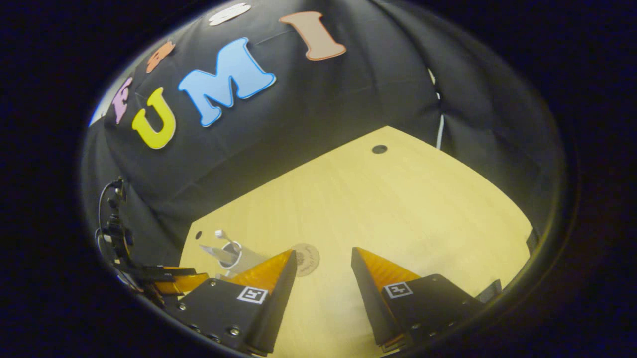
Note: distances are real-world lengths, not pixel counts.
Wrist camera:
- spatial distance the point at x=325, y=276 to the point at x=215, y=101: 65.8 cm
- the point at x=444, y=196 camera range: 27.3 cm
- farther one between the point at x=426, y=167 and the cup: the point at x=426, y=167
